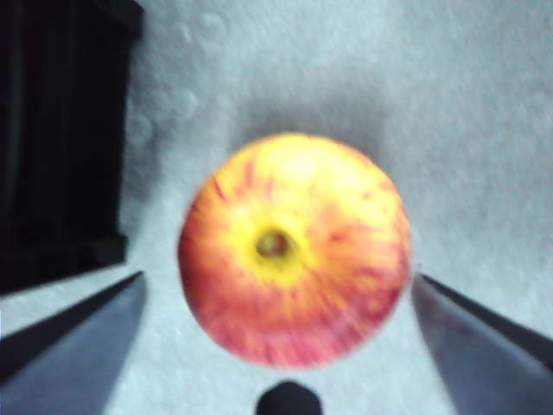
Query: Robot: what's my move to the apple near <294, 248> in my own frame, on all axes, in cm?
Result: right: 0.3 centimetres, up: 2.4 centimetres, back: 2.2 centimetres
